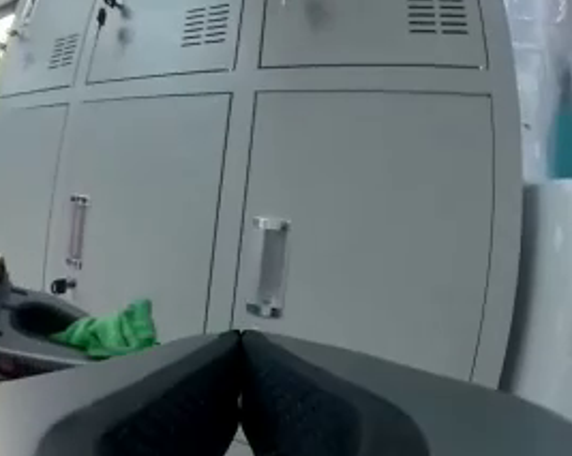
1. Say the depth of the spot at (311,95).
About 35.0 centimeters.
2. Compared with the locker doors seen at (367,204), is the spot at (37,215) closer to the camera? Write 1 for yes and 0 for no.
0
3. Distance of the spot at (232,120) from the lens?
About 37.1 centimeters.
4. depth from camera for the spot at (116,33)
About 41.3 centimeters.
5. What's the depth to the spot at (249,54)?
About 36.5 centimeters.
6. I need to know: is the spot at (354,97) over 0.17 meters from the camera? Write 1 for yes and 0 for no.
1
